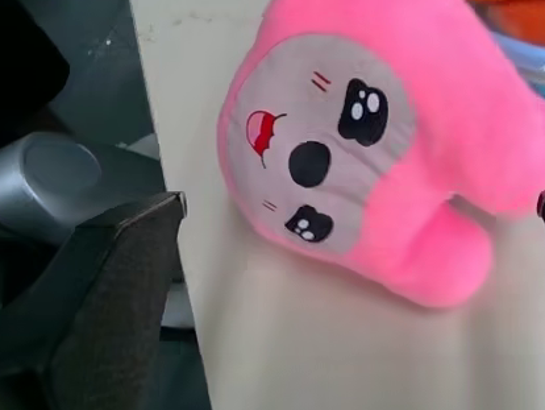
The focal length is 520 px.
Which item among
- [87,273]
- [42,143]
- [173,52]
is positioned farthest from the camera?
[42,143]

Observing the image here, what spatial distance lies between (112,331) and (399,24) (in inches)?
3.48

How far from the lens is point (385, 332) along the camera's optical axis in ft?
0.492

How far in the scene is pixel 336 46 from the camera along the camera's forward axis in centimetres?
12.2

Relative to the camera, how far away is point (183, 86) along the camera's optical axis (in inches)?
8.73

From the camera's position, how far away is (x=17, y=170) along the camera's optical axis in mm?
372

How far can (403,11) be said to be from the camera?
0.381ft

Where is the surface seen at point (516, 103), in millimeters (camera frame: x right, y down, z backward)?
(57, -23, -115)

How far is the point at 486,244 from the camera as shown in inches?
5.84

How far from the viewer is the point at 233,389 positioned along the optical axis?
15.8cm

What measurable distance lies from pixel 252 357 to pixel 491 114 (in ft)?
0.322

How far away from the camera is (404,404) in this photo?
14.0cm

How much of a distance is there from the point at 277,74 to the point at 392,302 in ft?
0.242

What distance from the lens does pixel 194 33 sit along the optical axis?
0.773ft

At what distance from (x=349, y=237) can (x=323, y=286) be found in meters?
0.031

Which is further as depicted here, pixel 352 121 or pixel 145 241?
pixel 352 121

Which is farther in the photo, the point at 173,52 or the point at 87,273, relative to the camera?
the point at 173,52

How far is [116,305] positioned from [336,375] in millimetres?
92

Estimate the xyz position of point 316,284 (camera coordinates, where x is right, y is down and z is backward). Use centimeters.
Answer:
(1.4, 2.4, -16.3)

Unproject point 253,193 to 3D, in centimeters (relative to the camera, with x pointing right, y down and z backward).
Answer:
(-0.5, -0.3, -14.5)

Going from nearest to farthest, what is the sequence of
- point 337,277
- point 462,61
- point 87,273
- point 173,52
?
point 87,273
point 462,61
point 337,277
point 173,52
